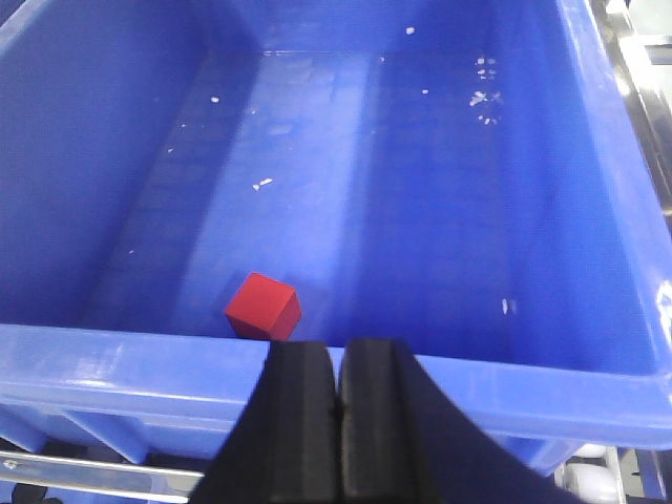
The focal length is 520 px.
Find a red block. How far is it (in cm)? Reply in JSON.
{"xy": [263, 307], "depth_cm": 33.4}
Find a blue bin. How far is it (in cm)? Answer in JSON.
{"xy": [588, 395], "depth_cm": 15.9}
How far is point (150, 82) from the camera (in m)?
0.474
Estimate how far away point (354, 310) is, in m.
0.372
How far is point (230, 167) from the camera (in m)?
0.477
